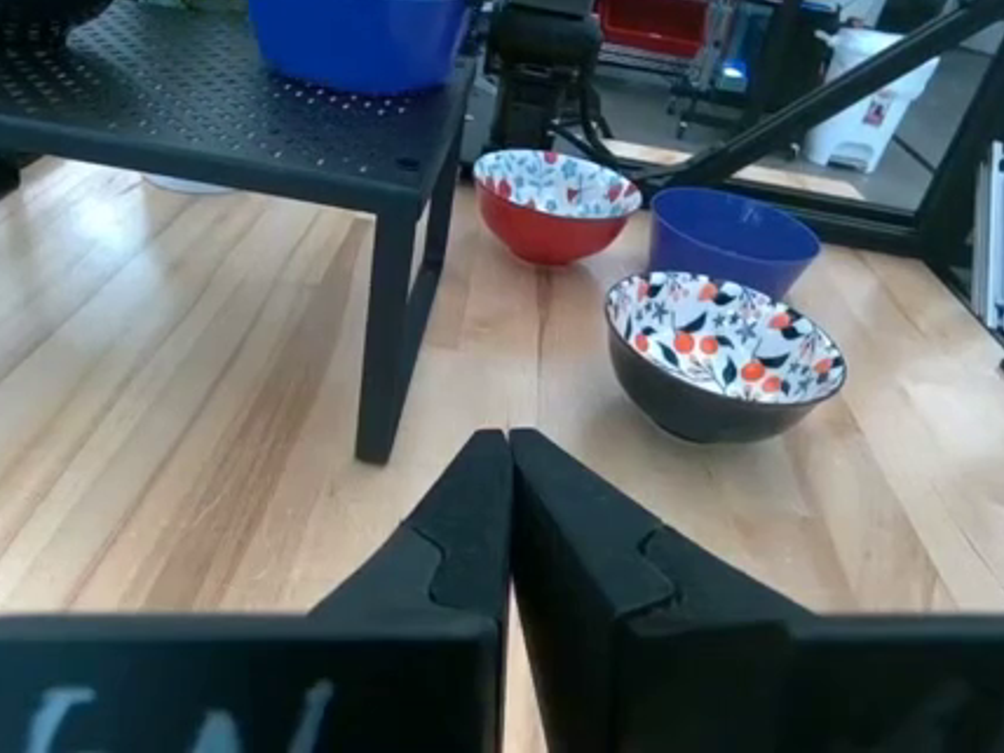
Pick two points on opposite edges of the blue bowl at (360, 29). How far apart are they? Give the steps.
Actual span ≈ 10.0 cm
Edge pixels: (249, 7), (460, 40)
Span in pixels = sqrt((460 - 249)^2 + (40 - 7)^2) = 214 px
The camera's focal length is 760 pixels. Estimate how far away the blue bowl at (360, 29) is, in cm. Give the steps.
Depth = focal length * actual span / span in pixels = 760 * 10.0 / 214 = 35.5 cm
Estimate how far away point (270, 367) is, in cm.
39.8
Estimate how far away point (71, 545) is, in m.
0.286
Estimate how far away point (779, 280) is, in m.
0.488
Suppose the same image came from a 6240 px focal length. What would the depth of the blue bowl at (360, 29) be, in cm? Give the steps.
Depth = focal length * actual span / span in pixels = 6240 * 10.0 / 214 = 291.6 cm
